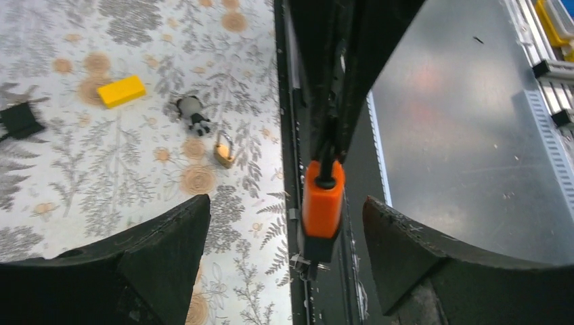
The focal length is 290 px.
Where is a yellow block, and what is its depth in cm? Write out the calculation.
Pixel: (126, 89)
Endpoints: (101, 99), (142, 83)
Size in pixels = sqrt((142 - 101)^2 + (99 - 83)^2) = 44 px
Physical size: about 5.1 cm
Depth = focal length * physical size / size in pixels = 290 * 5.1 / 44 = 33.6 cm
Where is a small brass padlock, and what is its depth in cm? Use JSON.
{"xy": [222, 150], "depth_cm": 35.2}
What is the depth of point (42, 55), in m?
0.365
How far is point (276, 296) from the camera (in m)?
0.334
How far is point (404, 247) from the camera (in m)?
0.095
